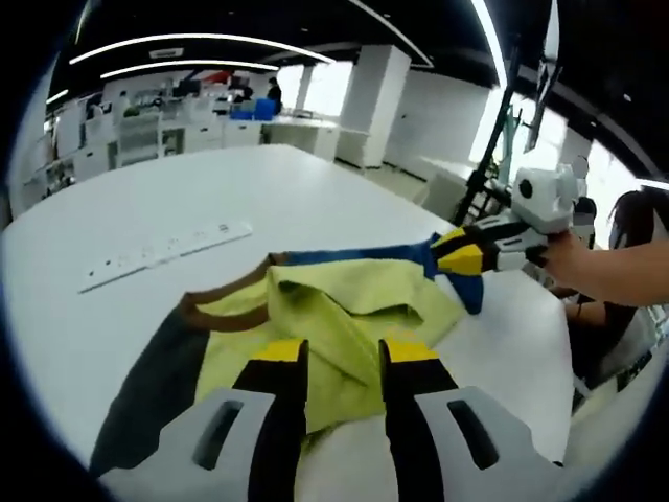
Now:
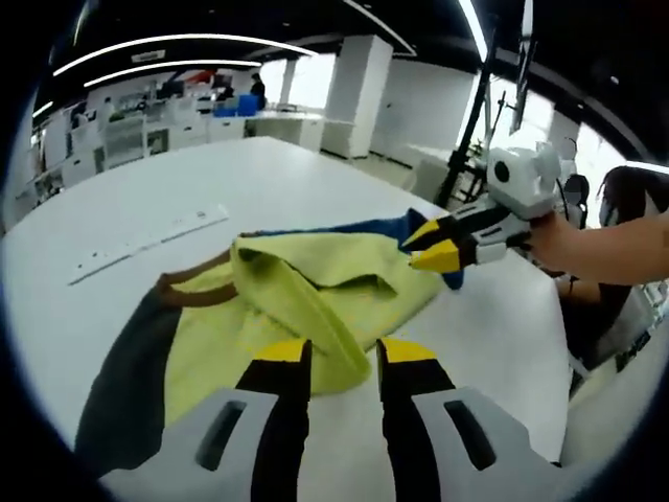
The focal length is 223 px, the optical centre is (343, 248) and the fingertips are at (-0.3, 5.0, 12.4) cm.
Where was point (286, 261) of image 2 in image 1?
[326, 293]
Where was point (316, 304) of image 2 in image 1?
[352, 334]
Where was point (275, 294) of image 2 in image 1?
[314, 326]
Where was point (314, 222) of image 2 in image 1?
[339, 242]
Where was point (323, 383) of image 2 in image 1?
[357, 410]
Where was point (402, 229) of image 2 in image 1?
[427, 254]
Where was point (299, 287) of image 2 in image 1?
[339, 320]
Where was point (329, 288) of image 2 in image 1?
[362, 315]
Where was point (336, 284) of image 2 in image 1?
[368, 312]
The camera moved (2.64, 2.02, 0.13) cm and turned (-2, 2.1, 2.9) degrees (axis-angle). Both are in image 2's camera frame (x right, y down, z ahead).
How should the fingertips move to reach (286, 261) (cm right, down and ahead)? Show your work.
Match in image 1: (326, 293)
Lens distortion: small
Corrected for the turn = (326, 293) rotated by (2, -2.1, -2.9) degrees = (320, 286)
Parallax in x = 320 − 286 = 34 px
Pixels from centre = 320 − 343 = -23 px
Depth = (focal length × move right − pixels from centre × move ahead) / parallax = (223 × 2.64 − (-23) × 0.13) / 34 = (588.72 − (-2.99)) / 34 = 591.71 / 34 = 17.4 cm
Right of the camera = (x − centre x) × depth / focal length = (286 − 343) × 17.4 / 223 = -4.4 cm
Down from the camera = (y − centre y) × depth / focal length = (261 − 248) × 17.4 / 223 = 1.0 cm
From the fingertips = (right, down, depth) − fingertips = (-4.4, 1.0, 17.4) − (-0.3, 5.0, 12.4) = (-4.1, -4.0, 5.0) cm
If I closed now, would that point be between the fingertips? no
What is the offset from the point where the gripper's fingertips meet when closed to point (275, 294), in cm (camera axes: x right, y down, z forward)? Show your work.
Match in image 1: (314, 326)
Lens distortion: small
Corrected for the turn = (314, 326) rotated by (2, -2.1, -2.9) degrees = (310, 319)
Parallax in x = 310 − 275 = 35 px
Pixels from centre = 310 − 343 = -33 px
Depth = (focal length × move right − pixels from centre × move ahead) / parallax = (223 × 2.64 − (-33) × 0.13) / 35 = (588.72 − (-4.29)) / 35 = 593.01 / 35 = 16.9 cm
Right of the camera ≈ -5.4 cm
Down from the camera ≈ 3.7 cm
From the fingertips = (right, down, depth) − fingertips = (-5.4, 3.7, 16.9) − (-0.3, 5.0, 12.4) = (-5.1, -1.3, 4.5) cm
If I closed now, would that point be between the fingertips? no
